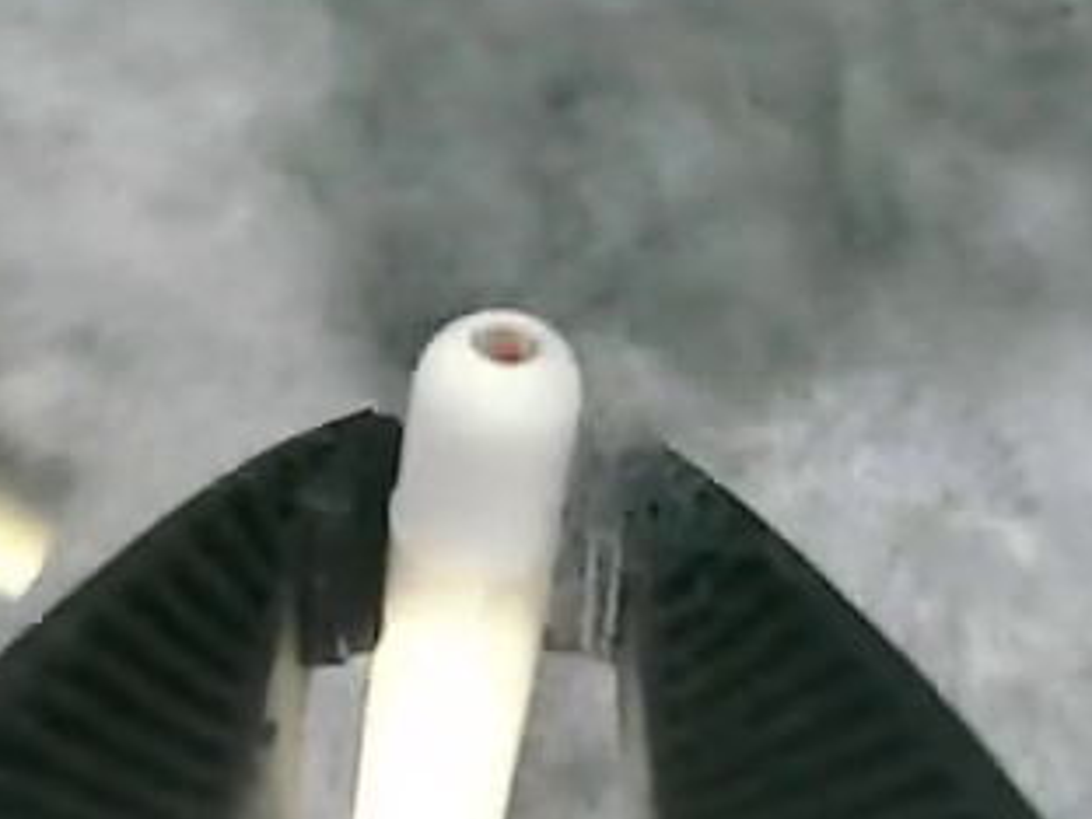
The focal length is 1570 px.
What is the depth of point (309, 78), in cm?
11.9
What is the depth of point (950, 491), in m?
0.134
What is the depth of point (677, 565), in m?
0.112
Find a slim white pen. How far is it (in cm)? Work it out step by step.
Pixel: (453, 715)
Endpoints: (370, 671), (534, 688)
Apparent span = sqrt((534 - 370)^2 + (688 - 671)^2) = 165 px
Real span ≈ 1.3 cm
Depth = focal length * real span / apparent span = 1570 * 1.3 / 165 = 12.4 cm
